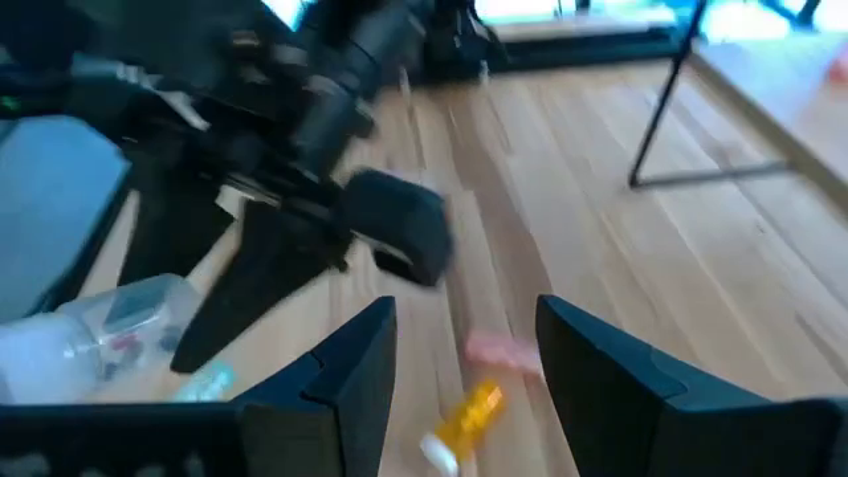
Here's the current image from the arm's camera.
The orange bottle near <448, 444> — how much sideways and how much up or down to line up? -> About 0.1 cm to the left and 15.6 cm down.
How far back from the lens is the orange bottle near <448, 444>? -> It's roughly 26.5 cm from the lens.
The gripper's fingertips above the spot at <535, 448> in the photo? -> Yes.
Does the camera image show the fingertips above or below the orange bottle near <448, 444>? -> In the camera image, the fingertips are above the orange bottle near <448, 444>.
